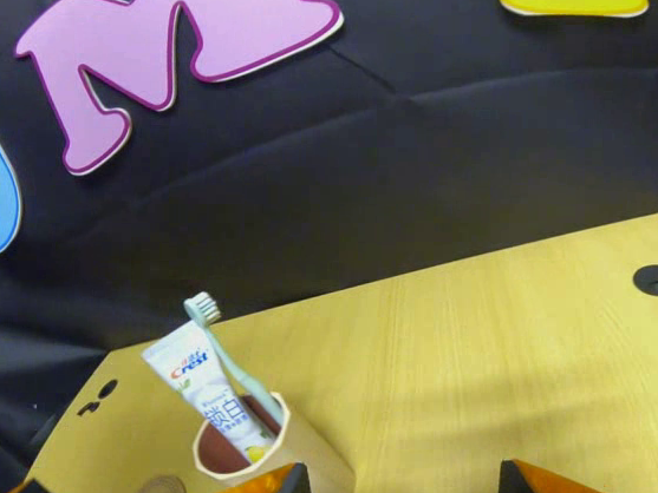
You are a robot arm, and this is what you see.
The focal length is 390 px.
Okay, the surface at (x=598, y=454) versus the surface at (x=253, y=37): which one's closer to the camera?
A) the surface at (x=598, y=454) B) the surface at (x=253, y=37)
Answer: A
For the surface at (x=195, y=251) and the surface at (x=636, y=488), whose distance to the camera is larger?
A) the surface at (x=636, y=488) B) the surface at (x=195, y=251)
Answer: B
need distance the surface at (x=573, y=238) to the surface at (x=636, y=488)
A) 18.3 cm B) 9.8 cm C) 34.2 cm
Answer: C
